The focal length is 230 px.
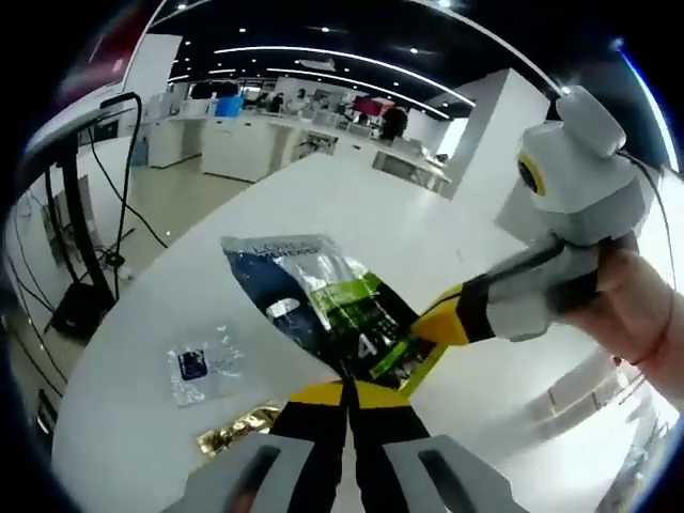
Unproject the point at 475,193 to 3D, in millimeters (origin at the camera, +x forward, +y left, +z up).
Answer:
(2172, -1403, 948)

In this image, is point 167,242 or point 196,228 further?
point 167,242

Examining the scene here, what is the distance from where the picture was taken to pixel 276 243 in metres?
0.161

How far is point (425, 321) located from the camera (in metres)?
0.146

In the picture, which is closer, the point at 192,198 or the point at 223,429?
the point at 223,429

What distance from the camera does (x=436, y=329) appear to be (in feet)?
0.449

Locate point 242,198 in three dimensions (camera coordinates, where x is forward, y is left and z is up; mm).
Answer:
(346, 193, 139)

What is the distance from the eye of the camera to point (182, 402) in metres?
0.106

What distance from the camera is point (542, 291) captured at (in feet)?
0.254

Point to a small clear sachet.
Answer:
(204, 370)

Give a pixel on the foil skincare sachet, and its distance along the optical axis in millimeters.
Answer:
(326, 305), 150 millimeters

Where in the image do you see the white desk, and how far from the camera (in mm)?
[321,204], 404 mm

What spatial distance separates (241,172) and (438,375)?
2730 mm

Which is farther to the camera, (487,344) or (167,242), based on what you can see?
(167,242)

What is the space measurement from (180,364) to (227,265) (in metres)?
0.123

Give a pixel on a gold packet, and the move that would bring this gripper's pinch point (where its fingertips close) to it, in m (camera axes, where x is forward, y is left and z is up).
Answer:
(237, 429), offset (-0.014, 0.072, -0.049)

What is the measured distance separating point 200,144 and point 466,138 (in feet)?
12.002

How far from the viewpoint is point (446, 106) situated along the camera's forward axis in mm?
3770

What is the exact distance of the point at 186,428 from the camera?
9.4 centimetres

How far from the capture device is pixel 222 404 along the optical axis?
119 mm

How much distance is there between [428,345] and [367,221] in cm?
28.8
